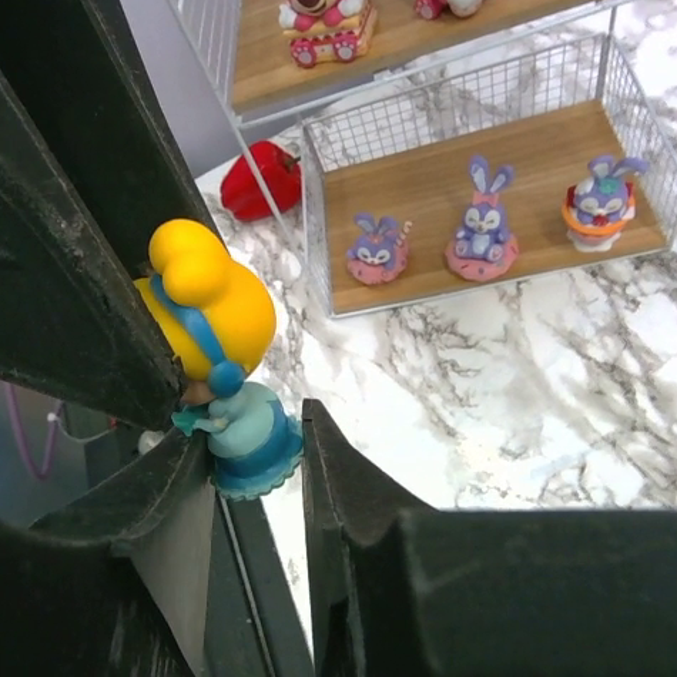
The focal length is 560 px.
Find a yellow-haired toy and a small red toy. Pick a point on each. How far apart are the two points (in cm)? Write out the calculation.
Yellow-haired toy: at (211, 307), depth ≈ 9.7 cm
Small red toy: at (281, 170), depth ≈ 60.9 cm
Gap in the image plane ≈ 17.8 cm
Depth gap = 60.9 - 9.7 = 51.2 cm
Distance = sqrt(gap in the image plane^2 + depth gap^2) = sqrt(17.8^2 + 51.2^2) = 54.2 cm
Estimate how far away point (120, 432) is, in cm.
57.4
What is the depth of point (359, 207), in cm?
60.0
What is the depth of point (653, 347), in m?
0.439
